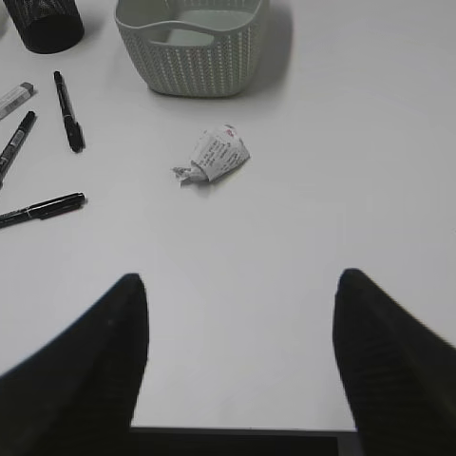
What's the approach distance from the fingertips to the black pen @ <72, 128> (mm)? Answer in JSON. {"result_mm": 382}
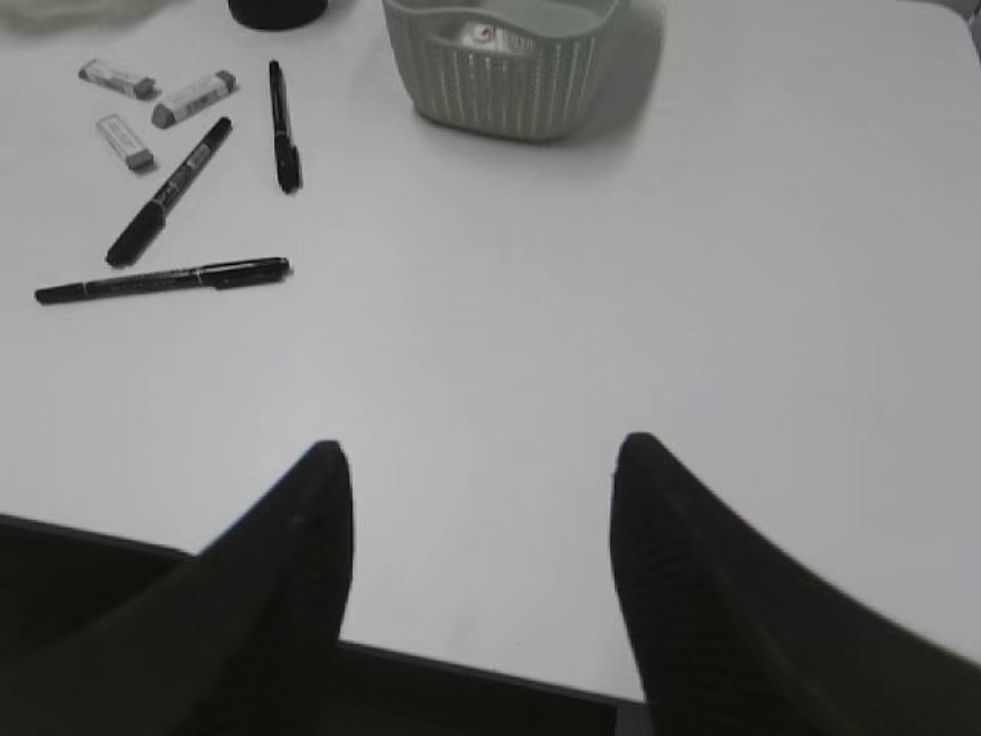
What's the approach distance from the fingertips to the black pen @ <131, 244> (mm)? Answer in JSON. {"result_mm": 330}
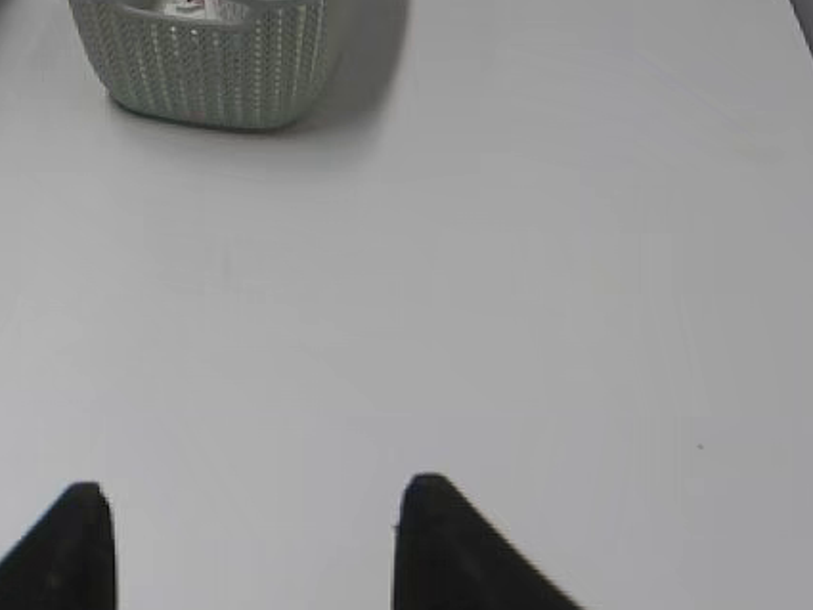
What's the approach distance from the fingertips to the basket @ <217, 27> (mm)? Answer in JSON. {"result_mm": 377}
